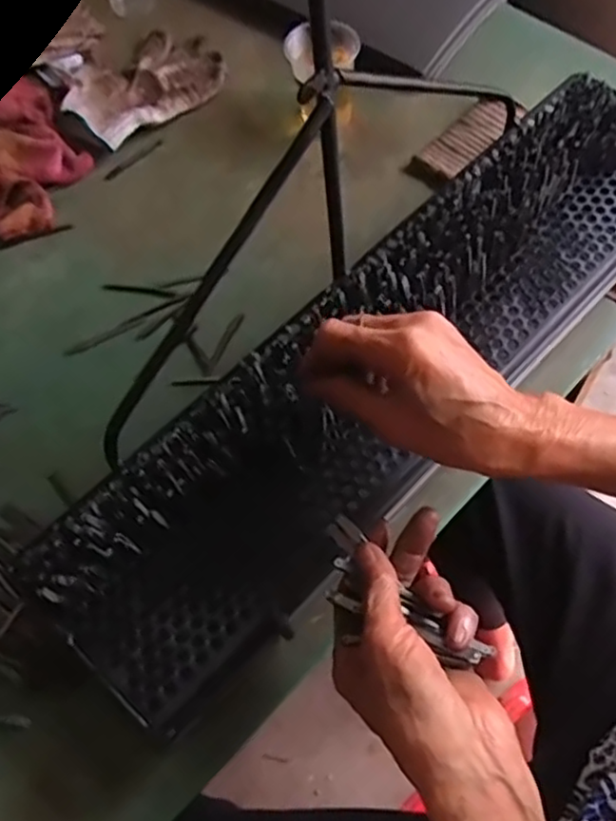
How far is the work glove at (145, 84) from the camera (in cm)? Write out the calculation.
Opposite edges: (61, 110), (201, 38)
Physical size ≈ 15.6 cm
Apparent size = √((201 - 61)² + (110 - 38)²) = 157 px
Focal length ≈ 670 px
Distance = focal length · physical size / apparent size = 670 · 15.6 / 157 = 66.6 cm
